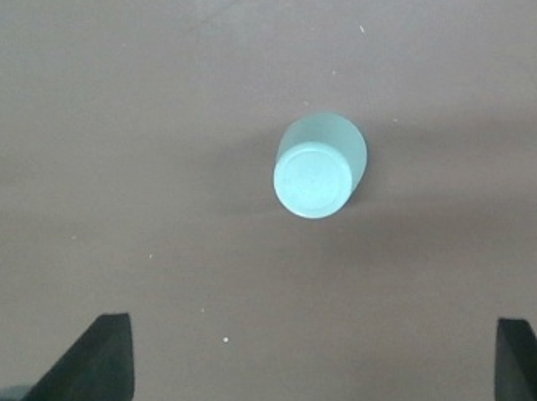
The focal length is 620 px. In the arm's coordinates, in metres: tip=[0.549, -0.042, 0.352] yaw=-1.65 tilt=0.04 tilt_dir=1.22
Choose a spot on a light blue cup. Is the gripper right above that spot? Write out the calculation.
Light blue cup: at (322, 150)
Spot straight below the gripper: (357, 139)
Error right in the image ≈ -0.023 m
Error up in the image ≈ 0.003 m
Image right, in the arm's axes = (cos(yaw), sin(yaw)) = (cos(-1.65), sin(-1.65)) = (-0.079, -0.997)
Image up, in the arm's axes = (-sin(yaw), cos(yaw)) = (0.997, -0.079)
Move = error right · image right + error up · image up = -0.023 · (-0.079, -0.997) + 0.003 · (0.997, -0.079) = (0.005, 0.023) m
Target = tip + move = (0.549, -0.042) + (0.005, 0.023) = (0.554, -0.019) m
Length of the move = √(0.005² + 0.023²) = 0.024 m
Lined up (within 0.02 m)? 0.024 ≥ 0.02, so no
